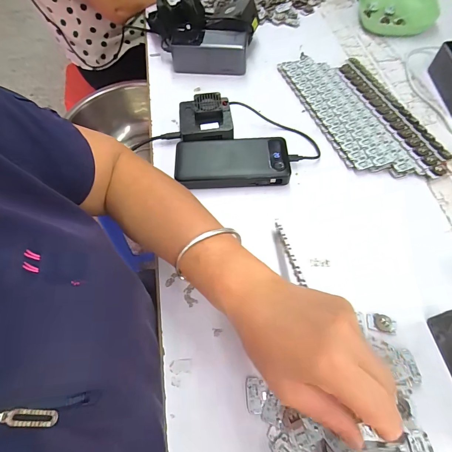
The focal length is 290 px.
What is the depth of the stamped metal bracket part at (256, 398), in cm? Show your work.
Endpoints: (256, 376), (256, 415)
Actual span ≈ 3.7 cm
Span in pixels = 415 - 376 = 39 px
Depth = focal length × actual span / span in pixels = 290 × 3.7 / 39 = 27.5 cm
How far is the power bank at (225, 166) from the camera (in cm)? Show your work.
Endpoints: (174, 167), (290, 161)
Actual span ≈ 16.3 cm
Span in pixels = √((290 - 174)² + (167 - 161)²) = 116 px
Depth = focal length × actual span / span in pixels = 290 × 16.3 / 116 = 40.8 cm
